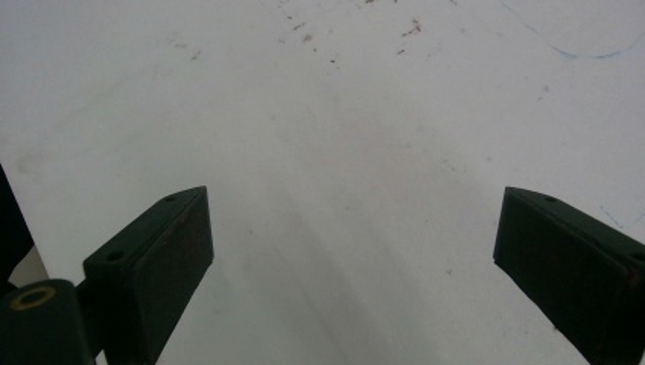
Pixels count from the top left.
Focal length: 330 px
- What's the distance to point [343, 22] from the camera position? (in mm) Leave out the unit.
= 205
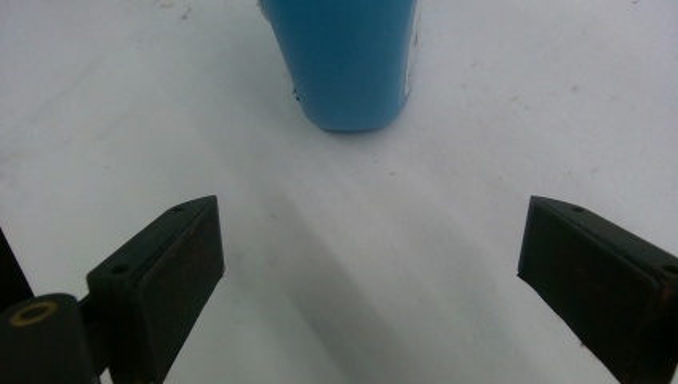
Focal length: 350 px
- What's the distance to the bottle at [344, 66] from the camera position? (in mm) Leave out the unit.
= 106
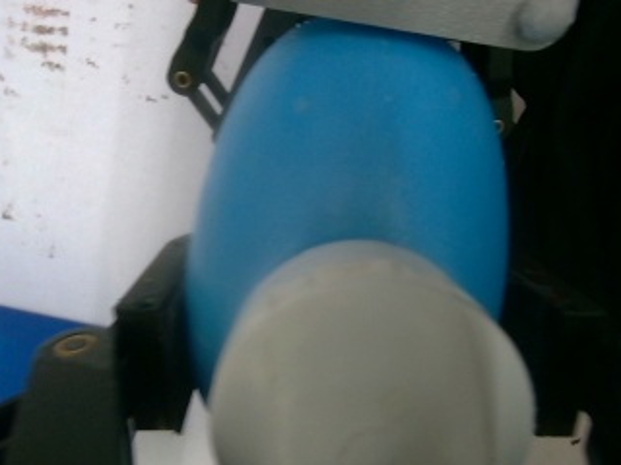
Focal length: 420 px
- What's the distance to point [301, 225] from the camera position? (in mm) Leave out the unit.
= 67
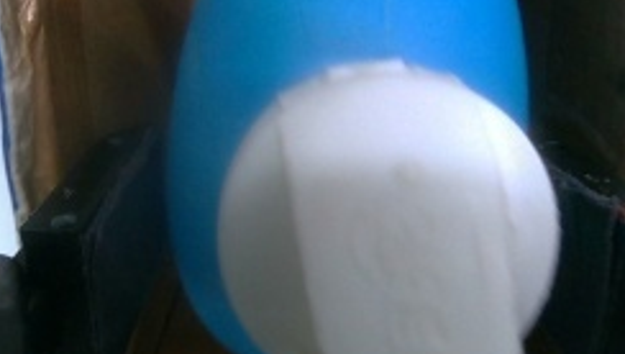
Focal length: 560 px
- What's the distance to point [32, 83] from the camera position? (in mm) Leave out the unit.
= 80
